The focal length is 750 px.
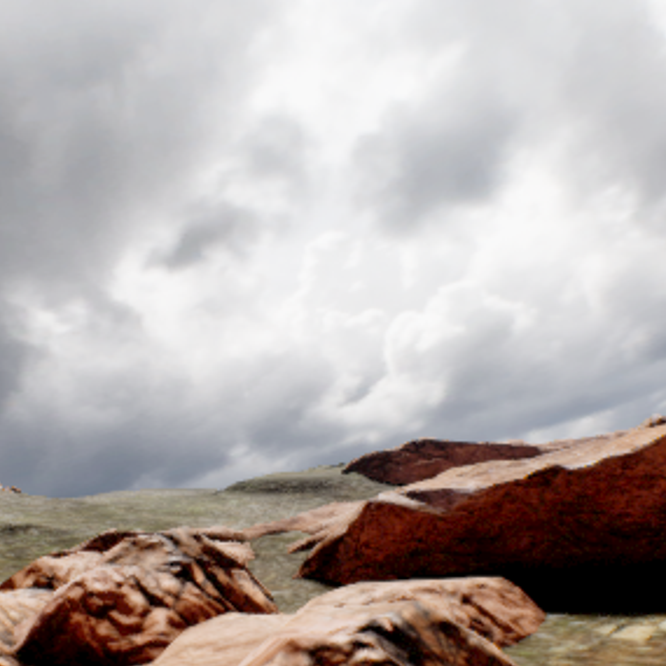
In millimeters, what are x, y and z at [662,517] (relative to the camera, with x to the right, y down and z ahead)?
(19400, 11740, 47432)

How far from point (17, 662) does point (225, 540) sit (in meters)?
32.5

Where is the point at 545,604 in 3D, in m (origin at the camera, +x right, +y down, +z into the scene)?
(11.46, 15.29, 41.40)

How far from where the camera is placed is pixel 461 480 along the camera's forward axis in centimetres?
5419

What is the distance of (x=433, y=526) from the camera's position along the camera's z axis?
157ft

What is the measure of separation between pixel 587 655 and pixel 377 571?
1717 cm

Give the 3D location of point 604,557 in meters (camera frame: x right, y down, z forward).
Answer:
(16.71, 14.69, 48.58)

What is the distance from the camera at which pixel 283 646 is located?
1646cm

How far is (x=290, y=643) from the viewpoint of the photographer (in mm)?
16456

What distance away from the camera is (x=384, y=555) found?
157ft

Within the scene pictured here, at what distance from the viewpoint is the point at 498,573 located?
48258 millimetres

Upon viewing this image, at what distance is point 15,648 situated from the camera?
3033 cm

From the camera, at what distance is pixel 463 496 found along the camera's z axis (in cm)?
4788

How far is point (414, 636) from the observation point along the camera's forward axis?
17717 mm

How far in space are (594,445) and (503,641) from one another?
45.5m
